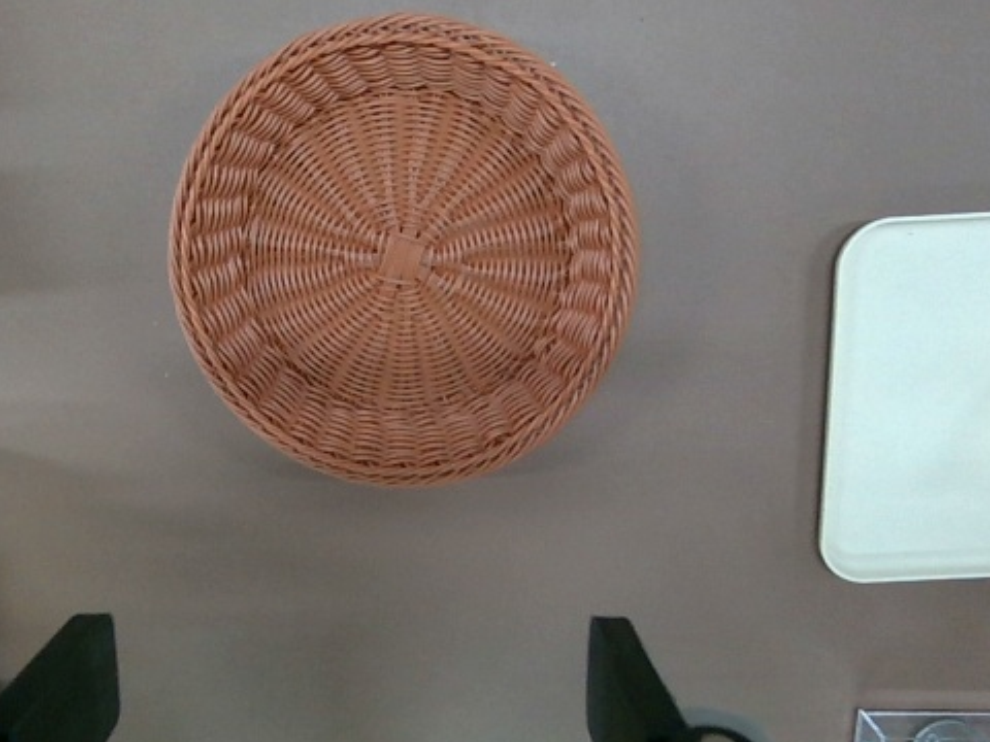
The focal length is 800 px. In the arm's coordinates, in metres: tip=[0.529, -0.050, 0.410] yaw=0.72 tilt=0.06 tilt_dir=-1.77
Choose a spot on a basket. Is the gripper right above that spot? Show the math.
Basket: pixel (403, 246)
Where the gripper would land: (426, 330)
Offset right in the picture ≈ -0.015 m
Offset up in the picture ≈ 0.057 m
Picture right, in the arm's axes = (cos(yaw), sin(yaw)) = (cos(0.72), sin(0.72)) = (0.752, 0.659)
Picture up, in the arm's axes = (-sin(yaw), cos(yaw)) = (-0.659, 0.752)
Move = offset right · picture right + offset up · picture up = -0.015 · (0.752, 0.659) + 0.057 · (-0.659, 0.752) = (-0.049, 0.033) m
Goal = tip + move = (0.529, -0.050) + (-0.049, 0.033) = (0.480, -0.017) m
Length of the move = √((-0.049)² + 0.033²) = 0.059 m
Lined up (within 0.02 m)? 0.059 ≥ 0.02, so no
